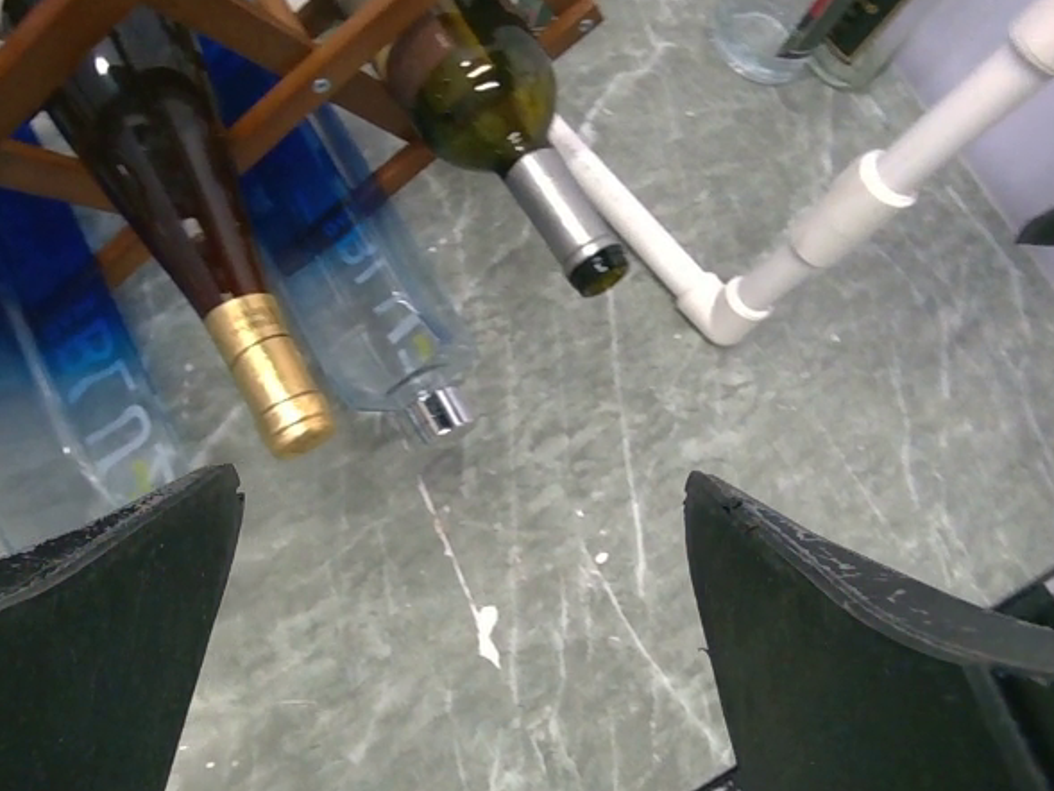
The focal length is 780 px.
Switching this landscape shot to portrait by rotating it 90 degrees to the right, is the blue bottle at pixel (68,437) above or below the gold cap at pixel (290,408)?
above
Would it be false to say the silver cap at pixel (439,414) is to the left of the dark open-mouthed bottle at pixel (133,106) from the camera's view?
yes
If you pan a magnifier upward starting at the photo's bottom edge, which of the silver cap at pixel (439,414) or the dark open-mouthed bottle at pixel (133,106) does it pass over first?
the silver cap
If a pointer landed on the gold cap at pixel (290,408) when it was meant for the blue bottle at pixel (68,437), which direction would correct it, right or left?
left
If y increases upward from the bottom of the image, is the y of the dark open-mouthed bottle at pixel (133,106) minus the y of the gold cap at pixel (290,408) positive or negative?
positive
